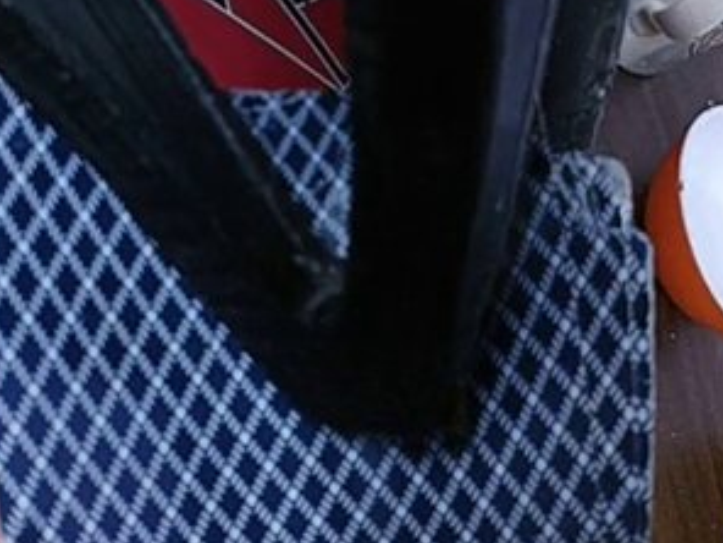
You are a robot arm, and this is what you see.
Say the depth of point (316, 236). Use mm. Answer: 70 mm
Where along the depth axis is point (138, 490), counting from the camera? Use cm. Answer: 6.7 cm
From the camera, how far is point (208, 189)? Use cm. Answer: 6.4 cm
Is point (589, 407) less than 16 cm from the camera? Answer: yes
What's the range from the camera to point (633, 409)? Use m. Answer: 0.072 m
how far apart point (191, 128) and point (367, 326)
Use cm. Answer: 2.1 cm
